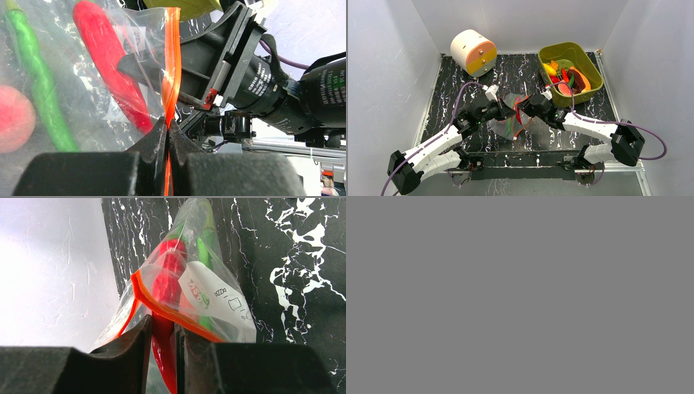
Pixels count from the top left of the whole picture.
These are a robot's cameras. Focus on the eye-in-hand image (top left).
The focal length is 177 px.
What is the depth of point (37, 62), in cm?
23.8
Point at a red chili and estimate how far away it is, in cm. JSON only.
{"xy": [110, 61], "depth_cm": 15.9}
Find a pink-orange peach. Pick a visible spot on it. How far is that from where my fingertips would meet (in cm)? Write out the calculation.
Where the fingertips would meet: pixel (167, 122), depth ≈ 14.9 cm
Pink-orange peach: pixel (14, 118), depth ≈ 21.7 cm
Ahead = object depth − fingertip depth = 21.7 − 14.9 = 6.8 cm
Right of the fingertips ≈ -19.2 cm
Down from the fingertips ≈ 0.5 cm
Straight-line distance = √(ahead² + right² + down²) = √(6.8² + (-19.2)² + 0.5²) = 20.4 cm
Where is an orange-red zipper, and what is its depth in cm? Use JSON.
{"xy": [171, 61], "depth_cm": 13.9}
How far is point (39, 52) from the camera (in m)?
0.241
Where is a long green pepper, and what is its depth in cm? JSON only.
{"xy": [40, 85], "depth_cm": 24.1}
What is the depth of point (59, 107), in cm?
25.6
